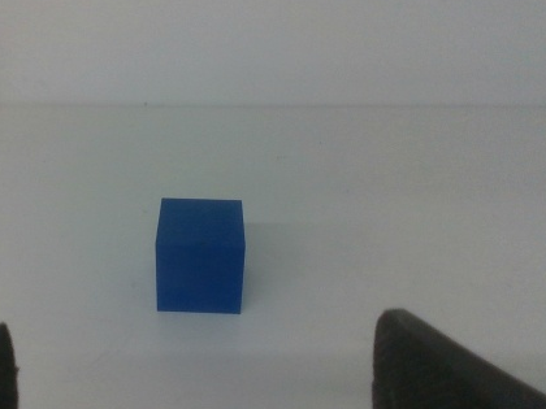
[INFO] object width the blue cube located at (x=199, y=246): 49 mm
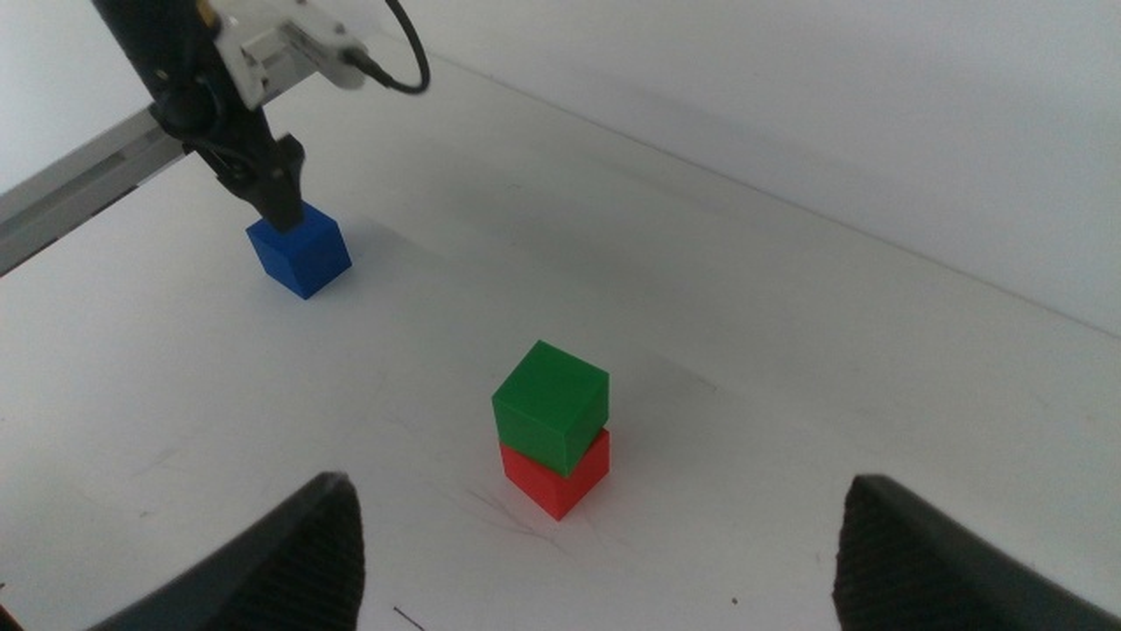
[INFO] object width the green cube located at (x=550, y=397): 64 mm
